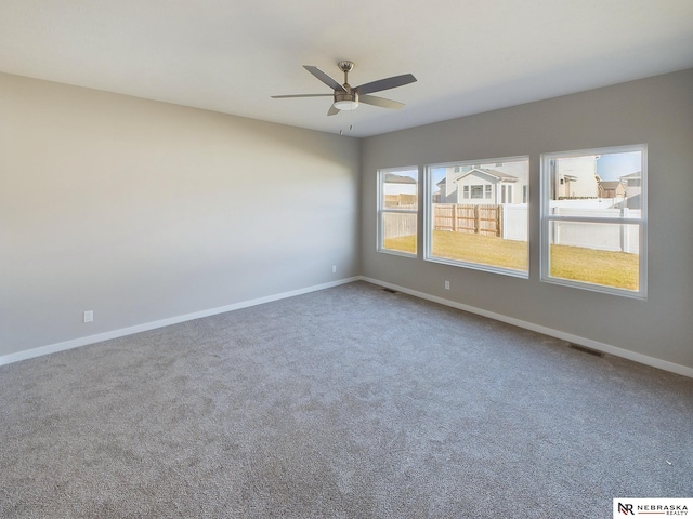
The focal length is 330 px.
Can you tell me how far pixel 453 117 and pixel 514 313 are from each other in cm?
279

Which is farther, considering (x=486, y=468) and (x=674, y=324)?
(x=674, y=324)

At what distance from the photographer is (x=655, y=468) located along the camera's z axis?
75.7 inches

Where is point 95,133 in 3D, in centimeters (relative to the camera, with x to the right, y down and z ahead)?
(-269, -135, 355)

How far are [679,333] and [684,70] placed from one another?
235 cm

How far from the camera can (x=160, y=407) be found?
8.34ft

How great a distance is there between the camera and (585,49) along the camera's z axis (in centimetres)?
259

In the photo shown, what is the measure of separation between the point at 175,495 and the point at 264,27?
294 cm

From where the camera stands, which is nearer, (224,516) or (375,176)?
(224,516)

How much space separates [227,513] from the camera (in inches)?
64.8

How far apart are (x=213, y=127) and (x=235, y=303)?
2.45 metres

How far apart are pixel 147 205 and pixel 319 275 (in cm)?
285

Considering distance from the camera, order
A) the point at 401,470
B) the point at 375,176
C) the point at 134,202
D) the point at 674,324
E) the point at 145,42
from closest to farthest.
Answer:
1. the point at 401,470
2. the point at 145,42
3. the point at 674,324
4. the point at 134,202
5. the point at 375,176

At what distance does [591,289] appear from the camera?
357cm

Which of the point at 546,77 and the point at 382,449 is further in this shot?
the point at 546,77

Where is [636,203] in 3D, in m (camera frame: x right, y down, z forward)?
(2.88, -0.55, 3.29)

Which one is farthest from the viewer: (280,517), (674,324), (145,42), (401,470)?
(674,324)

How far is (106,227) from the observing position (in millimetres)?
3693

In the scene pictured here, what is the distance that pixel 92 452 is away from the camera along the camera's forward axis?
6.78 feet

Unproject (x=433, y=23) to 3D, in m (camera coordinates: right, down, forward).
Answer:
(0.59, -1.60, 2.24)

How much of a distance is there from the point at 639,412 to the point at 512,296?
1.91m

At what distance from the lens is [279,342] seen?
3707 millimetres

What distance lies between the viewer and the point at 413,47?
2576mm
